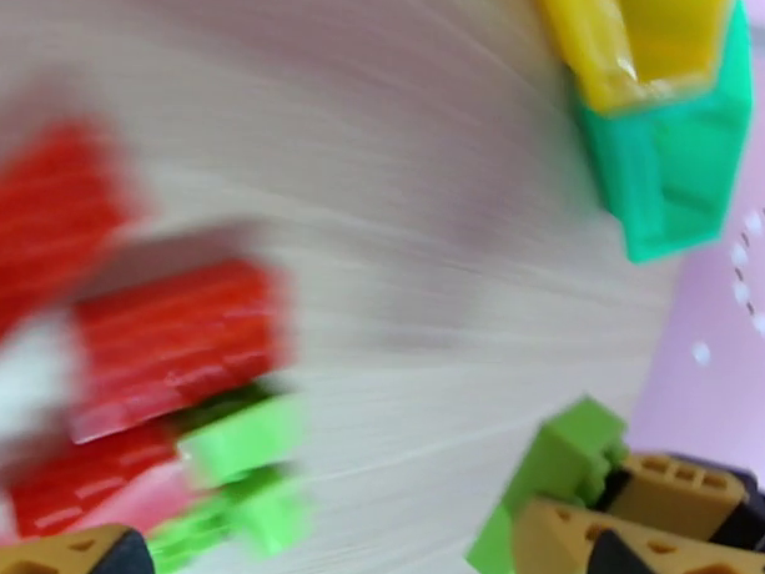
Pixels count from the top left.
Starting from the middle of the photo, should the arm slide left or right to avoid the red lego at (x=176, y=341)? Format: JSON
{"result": "right"}
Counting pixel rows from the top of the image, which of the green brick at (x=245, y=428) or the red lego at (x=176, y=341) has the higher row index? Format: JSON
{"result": "the green brick"}
